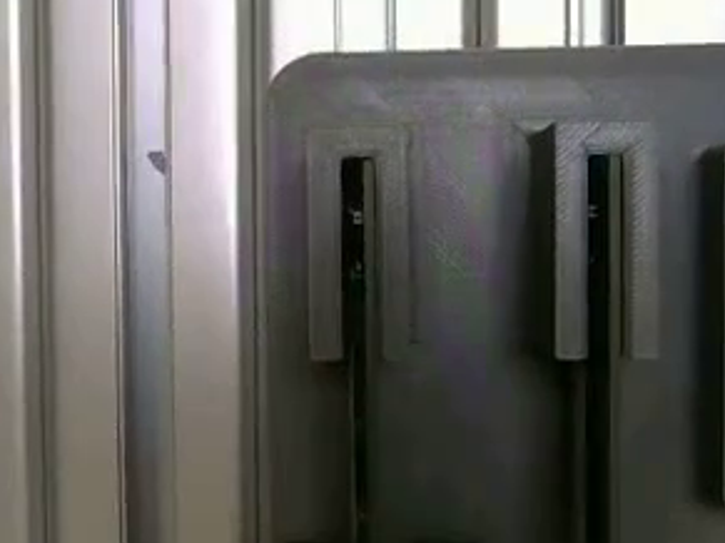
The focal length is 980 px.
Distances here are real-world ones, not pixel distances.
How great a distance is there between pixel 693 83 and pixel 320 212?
2.68 inches

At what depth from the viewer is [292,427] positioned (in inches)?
6.74

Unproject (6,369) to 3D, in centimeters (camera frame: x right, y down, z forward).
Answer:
(-6.6, 1.8, 17.9)

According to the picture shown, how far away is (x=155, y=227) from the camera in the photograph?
0.180 meters

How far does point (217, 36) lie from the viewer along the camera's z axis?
17.7 cm

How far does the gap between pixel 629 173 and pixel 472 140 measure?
0.031 metres

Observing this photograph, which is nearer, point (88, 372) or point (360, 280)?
point (360, 280)

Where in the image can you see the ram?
(355, 389)

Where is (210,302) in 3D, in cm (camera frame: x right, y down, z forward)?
(-2.8, 0.6, 17.8)

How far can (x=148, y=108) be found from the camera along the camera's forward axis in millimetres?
179

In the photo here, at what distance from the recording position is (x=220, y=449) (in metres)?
0.178

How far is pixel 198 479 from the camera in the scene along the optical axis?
0.179 meters

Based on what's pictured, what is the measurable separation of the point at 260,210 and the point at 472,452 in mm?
57

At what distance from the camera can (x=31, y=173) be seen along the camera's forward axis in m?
0.179

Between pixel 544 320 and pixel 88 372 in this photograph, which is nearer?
pixel 544 320

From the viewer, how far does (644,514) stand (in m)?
0.168

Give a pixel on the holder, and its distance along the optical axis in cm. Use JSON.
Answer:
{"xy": [482, 118], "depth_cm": 16.7}

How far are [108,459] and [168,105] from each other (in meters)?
0.066
